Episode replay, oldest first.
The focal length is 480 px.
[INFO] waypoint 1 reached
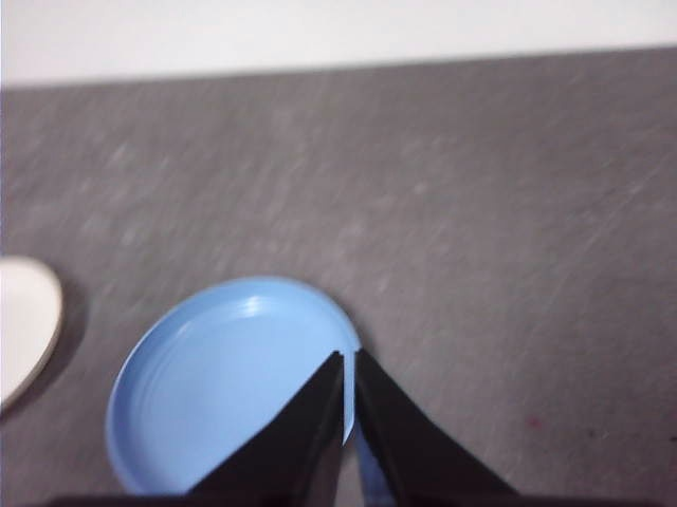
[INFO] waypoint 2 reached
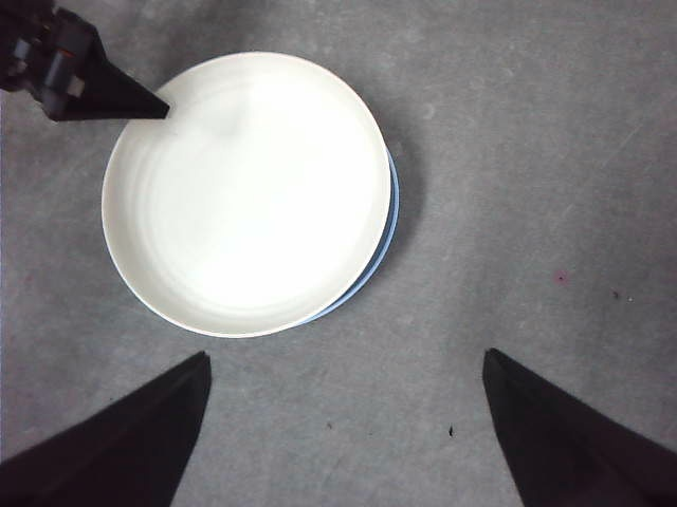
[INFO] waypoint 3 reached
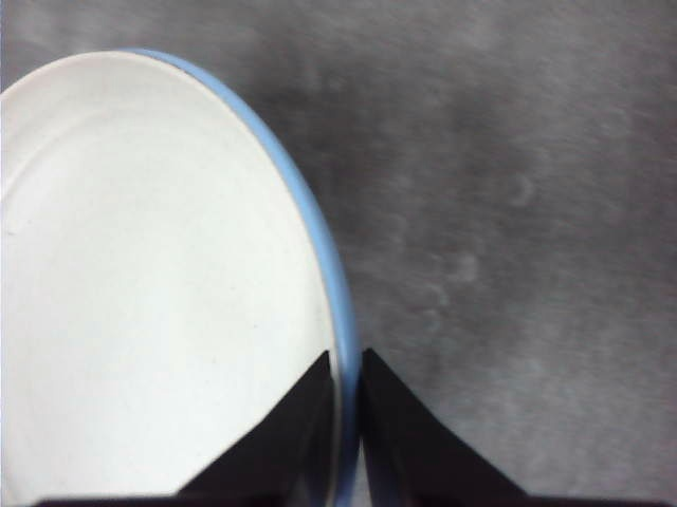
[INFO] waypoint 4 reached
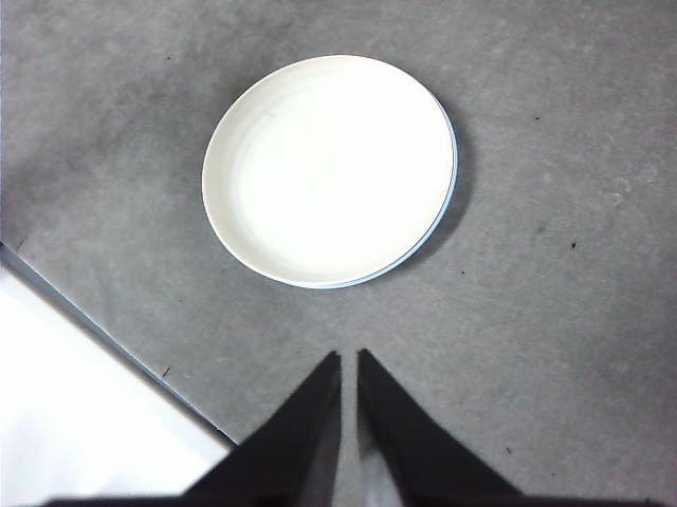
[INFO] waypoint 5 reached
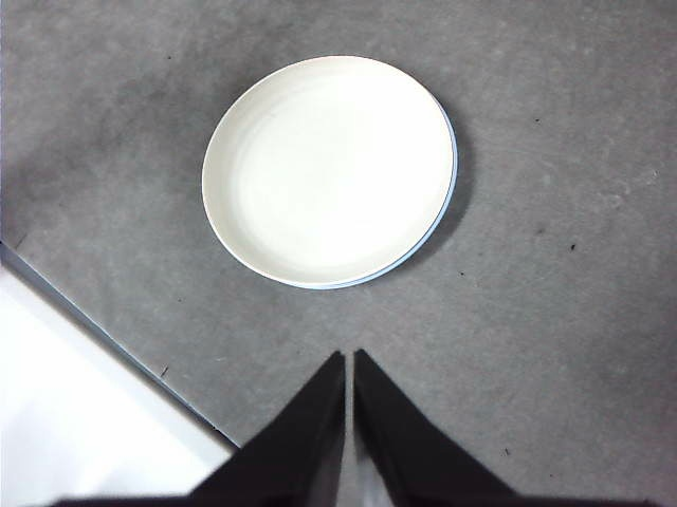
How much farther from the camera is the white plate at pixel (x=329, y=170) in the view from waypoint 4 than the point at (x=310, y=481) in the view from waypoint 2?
8.8 cm.
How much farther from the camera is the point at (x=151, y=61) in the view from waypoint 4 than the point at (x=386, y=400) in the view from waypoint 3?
41.8 cm.
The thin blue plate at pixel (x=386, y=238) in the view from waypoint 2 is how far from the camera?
About 34.6 cm.
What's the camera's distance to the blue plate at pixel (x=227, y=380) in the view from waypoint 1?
About 39.0 cm.
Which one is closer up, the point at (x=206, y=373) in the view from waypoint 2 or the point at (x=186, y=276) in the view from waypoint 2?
The point at (x=206, y=373) in the view from waypoint 2.
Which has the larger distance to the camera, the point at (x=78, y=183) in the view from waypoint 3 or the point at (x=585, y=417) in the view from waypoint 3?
The point at (x=585, y=417) in the view from waypoint 3.
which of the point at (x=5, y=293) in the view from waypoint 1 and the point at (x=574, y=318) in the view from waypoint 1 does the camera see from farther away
The point at (x=5, y=293) in the view from waypoint 1.
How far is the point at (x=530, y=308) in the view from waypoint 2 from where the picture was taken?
About 33.8 cm.
